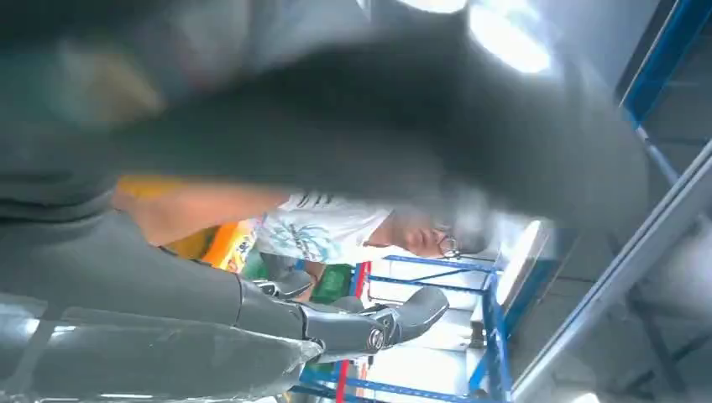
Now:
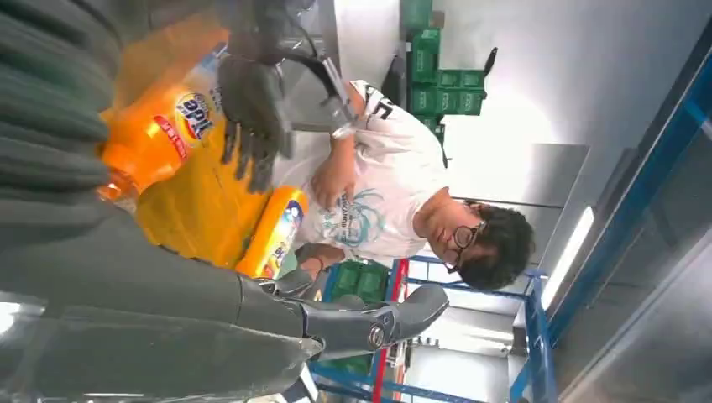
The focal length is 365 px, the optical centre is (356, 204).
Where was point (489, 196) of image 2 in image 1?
hidden
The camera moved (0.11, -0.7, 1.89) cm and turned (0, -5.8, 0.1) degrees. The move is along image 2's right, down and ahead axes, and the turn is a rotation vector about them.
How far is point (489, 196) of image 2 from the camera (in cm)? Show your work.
In image 1: hidden, so can't triangulate
Depth by eye ≈ 363.1 cm
